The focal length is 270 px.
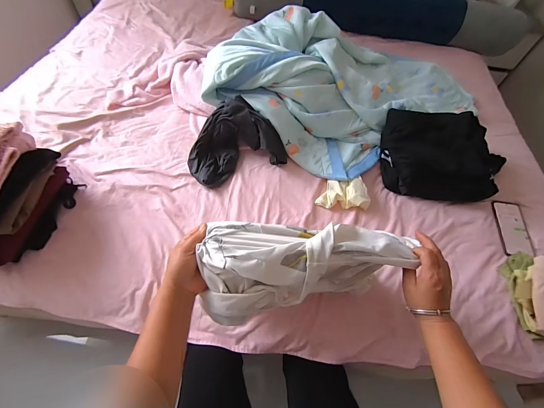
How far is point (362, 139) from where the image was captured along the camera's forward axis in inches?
33.54

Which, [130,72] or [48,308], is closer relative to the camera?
[48,308]

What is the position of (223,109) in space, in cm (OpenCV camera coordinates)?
(-12.9, -25.0, 71.9)

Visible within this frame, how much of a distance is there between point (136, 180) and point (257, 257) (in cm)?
48.6

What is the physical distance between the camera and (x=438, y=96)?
96.0cm

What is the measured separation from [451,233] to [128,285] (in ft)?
2.634

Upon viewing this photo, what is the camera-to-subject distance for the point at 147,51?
3.478ft

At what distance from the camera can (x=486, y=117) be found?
3.387ft

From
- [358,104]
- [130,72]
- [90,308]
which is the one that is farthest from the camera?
[130,72]

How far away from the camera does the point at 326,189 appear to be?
74.3 centimetres

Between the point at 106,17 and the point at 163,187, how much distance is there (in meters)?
0.941

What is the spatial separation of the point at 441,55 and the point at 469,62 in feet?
0.384

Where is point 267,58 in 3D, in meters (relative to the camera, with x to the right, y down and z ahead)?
(-0.013, -0.404, 0.757)

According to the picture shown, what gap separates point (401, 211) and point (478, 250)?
19.6cm

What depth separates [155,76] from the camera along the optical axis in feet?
3.057

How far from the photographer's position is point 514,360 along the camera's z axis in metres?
0.583

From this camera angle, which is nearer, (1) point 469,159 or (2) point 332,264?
(2) point 332,264

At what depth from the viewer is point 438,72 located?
3.231 ft

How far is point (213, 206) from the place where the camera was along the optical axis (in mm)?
704

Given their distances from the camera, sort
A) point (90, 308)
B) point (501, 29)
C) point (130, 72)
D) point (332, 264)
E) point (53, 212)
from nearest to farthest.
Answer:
point (332, 264)
point (90, 308)
point (53, 212)
point (130, 72)
point (501, 29)

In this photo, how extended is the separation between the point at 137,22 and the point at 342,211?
1156 mm

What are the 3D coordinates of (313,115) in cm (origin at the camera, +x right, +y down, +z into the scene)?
(12.0, -26.0, 79.8)

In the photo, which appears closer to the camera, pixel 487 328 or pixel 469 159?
pixel 487 328
